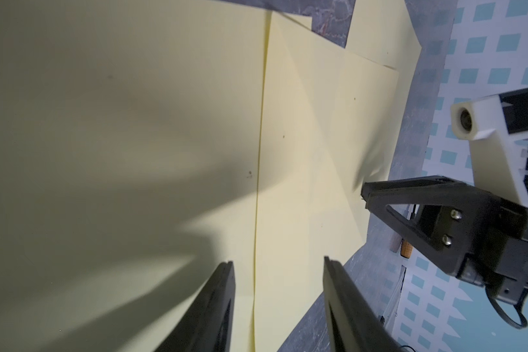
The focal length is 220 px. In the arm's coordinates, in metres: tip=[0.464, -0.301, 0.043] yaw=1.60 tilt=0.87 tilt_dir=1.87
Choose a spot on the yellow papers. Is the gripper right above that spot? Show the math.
Yellow papers: pixel (129, 116)
Going straight down, the gripper lands at: (242, 252)
Gap right in the picture ≈ -0.039 m
Gap up in the picture ≈ 0.067 m
Picture right, in the arm's axes = (cos(yaw), sin(yaw)) = (cos(1.60), sin(1.60)) = (-0.029, 1.000)
Picture up, in the arm's axes = (-sin(yaw), cos(yaw)) = (-1.000, -0.029)
Move = gap right × picture right + gap up × picture up = -0.039 × (-0.029, 1.000) + 0.067 × (-1.000, -0.029) = (-0.066, -0.041) m
Goal = tip + move = (0.464, -0.301) + (-0.066, -0.041) = (0.398, -0.342) m
Distance to move = √((-0.066)² + (-0.041)²) = 0.078 m
Lined up (within 0.02 m)? 0.078 ≥ 0.02, so no
